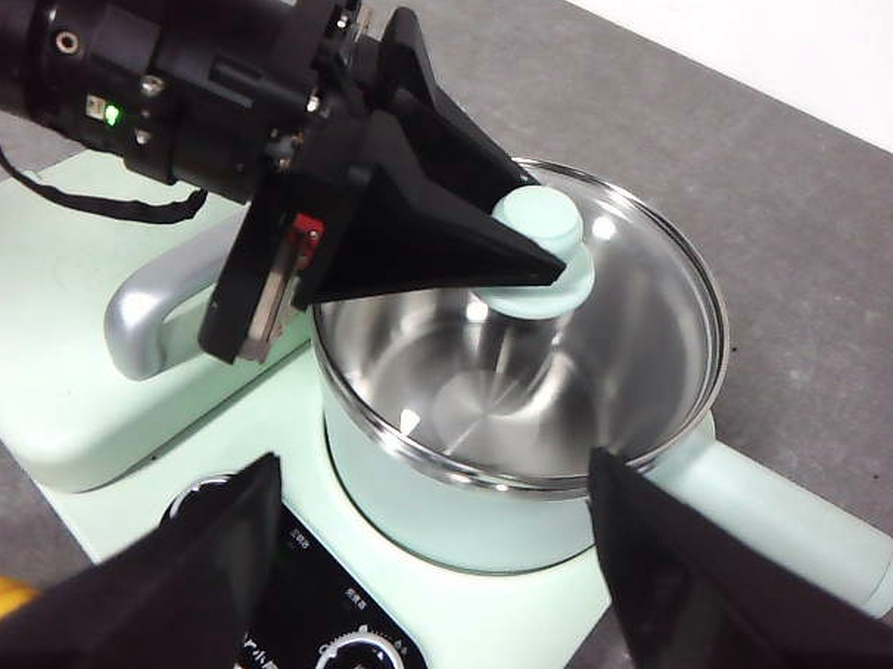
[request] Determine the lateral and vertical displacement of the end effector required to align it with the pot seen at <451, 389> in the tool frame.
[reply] 0.008 metres right and 0.075 metres down.
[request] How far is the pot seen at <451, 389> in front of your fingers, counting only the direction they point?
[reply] 0.174 metres.
